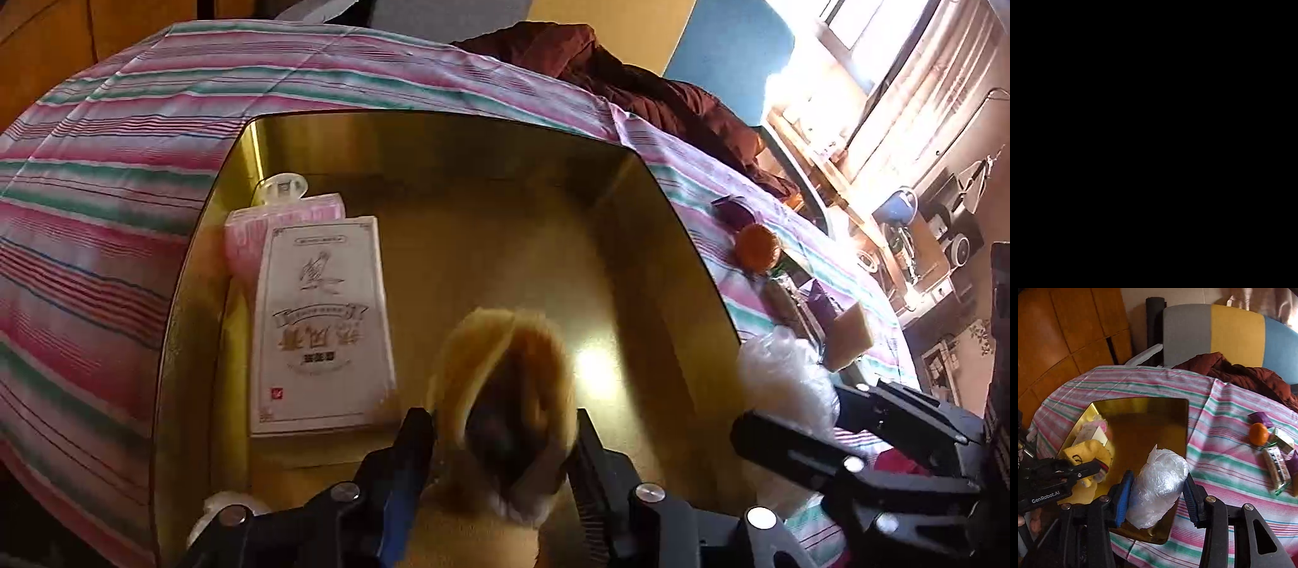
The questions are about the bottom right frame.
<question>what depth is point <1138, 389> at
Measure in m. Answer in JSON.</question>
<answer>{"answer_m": 0.443}</answer>
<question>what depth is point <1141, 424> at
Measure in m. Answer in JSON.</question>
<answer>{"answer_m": 0.327}</answer>
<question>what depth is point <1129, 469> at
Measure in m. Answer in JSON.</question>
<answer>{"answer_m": 0.251}</answer>
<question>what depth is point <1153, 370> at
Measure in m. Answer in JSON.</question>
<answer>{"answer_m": 0.530}</answer>
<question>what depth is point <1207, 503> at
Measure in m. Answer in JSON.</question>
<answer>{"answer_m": 0.067}</answer>
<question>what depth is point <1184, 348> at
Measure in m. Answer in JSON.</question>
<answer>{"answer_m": 0.857}</answer>
